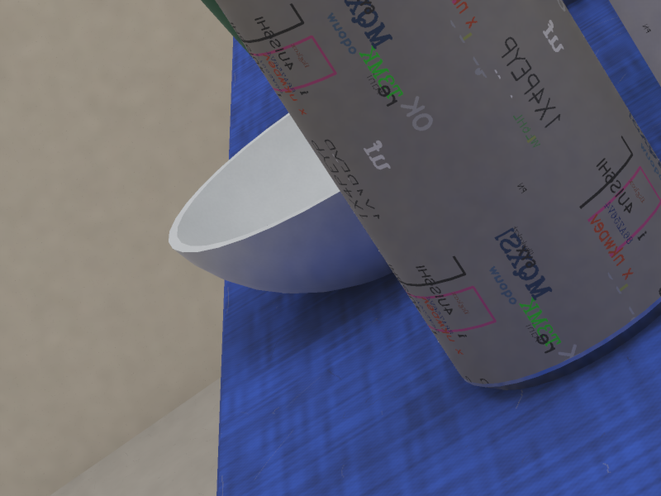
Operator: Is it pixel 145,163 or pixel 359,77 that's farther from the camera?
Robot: pixel 145,163
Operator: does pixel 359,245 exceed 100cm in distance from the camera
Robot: no
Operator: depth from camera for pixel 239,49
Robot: 109.3cm
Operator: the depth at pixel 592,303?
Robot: 51.3cm
